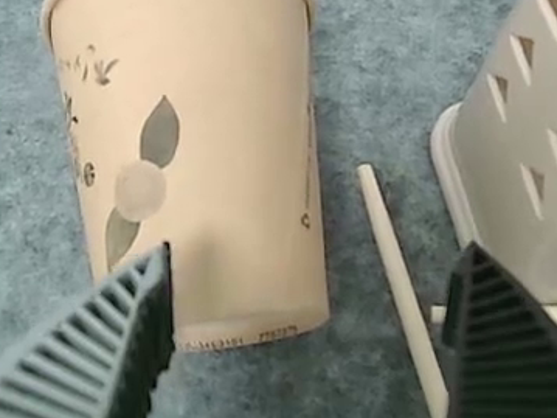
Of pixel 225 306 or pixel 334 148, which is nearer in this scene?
pixel 225 306

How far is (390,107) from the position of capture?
226 millimetres

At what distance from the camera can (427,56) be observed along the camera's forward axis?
0.232m

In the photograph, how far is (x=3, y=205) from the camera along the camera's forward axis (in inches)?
8.03

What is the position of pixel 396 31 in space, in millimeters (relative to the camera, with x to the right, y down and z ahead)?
(39, -59, 234)

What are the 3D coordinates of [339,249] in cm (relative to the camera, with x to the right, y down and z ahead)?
(1.8, 1.2, 21.0)

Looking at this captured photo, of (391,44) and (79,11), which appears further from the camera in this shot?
(391,44)

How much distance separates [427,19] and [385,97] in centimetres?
3.3

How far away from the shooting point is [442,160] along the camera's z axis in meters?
0.209

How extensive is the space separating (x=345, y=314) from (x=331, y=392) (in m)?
0.021

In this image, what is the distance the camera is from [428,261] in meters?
0.213

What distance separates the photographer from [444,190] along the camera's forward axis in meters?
0.209

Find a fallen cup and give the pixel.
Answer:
(196, 115)

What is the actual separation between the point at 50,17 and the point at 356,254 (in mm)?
108

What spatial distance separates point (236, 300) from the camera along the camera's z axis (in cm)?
15.4

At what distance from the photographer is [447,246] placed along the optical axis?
21.5 centimetres

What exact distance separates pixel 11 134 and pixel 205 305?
0.099 metres
